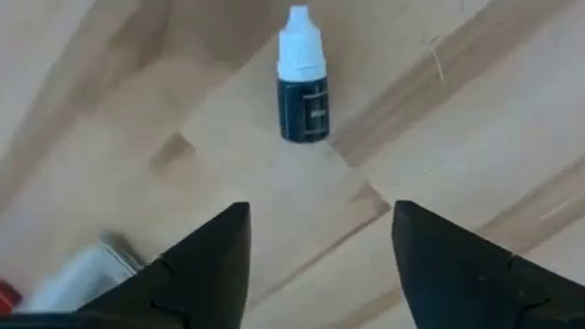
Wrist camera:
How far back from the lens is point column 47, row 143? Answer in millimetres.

about 194 mm

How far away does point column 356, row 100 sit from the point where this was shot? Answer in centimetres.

about 17.2 cm

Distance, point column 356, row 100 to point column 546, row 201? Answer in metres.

about 0.091 m

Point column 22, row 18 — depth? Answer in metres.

about 0.170 m

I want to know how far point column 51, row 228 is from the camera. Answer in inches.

about 8.5 in

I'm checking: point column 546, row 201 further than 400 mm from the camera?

no

